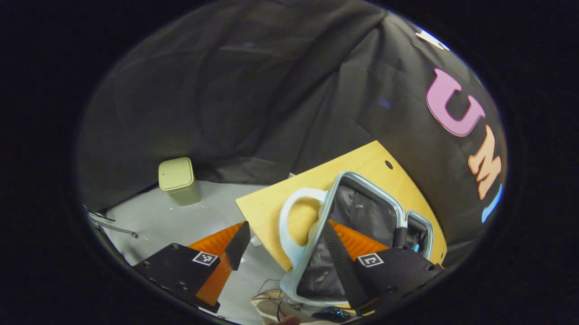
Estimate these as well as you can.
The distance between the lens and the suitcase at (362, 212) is 25 centimeters.
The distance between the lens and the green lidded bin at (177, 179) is 57 centimeters.
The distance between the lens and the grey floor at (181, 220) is 68 centimeters.
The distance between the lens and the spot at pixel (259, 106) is 56 centimeters.
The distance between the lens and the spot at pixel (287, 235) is 17 centimeters.
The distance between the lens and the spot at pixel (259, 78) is 42 centimeters.
